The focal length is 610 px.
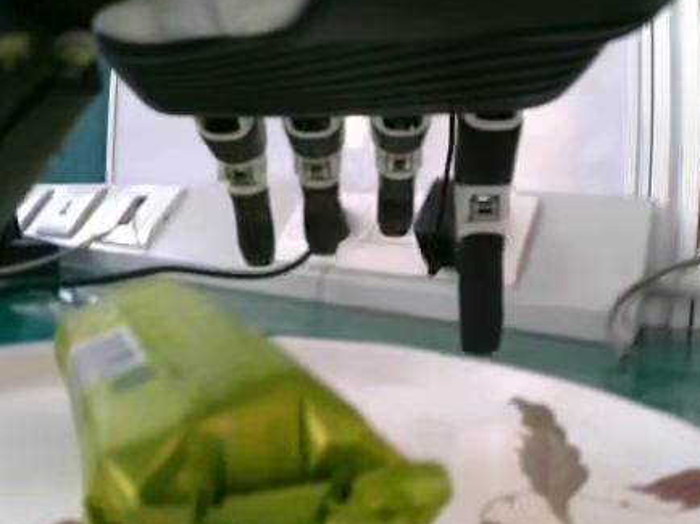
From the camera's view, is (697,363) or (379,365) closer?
(379,365)

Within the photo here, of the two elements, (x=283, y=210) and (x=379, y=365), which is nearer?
(x=379, y=365)

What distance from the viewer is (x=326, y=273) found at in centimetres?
48.9

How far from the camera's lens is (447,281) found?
43.3 centimetres

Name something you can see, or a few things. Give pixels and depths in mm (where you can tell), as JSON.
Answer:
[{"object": "packet", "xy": [205, 452]}, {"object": "plate", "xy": [600, 452], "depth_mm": 178}]

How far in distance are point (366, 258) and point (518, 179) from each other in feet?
0.482

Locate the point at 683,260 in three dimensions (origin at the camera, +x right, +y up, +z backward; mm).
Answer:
(256, 2, -428)

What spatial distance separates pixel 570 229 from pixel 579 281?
0.049 m

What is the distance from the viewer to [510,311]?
410 millimetres

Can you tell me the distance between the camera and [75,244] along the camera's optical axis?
0.671 meters

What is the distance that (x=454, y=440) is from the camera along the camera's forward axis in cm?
19.6

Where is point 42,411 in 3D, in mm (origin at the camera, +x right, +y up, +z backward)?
(-113, -55, -204)

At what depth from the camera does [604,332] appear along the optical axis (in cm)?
37.3

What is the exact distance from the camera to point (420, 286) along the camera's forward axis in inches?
17.45

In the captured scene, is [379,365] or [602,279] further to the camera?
[602,279]

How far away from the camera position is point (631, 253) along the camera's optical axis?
0.400 metres

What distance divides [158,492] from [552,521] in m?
0.102

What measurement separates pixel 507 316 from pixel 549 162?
0.151 meters
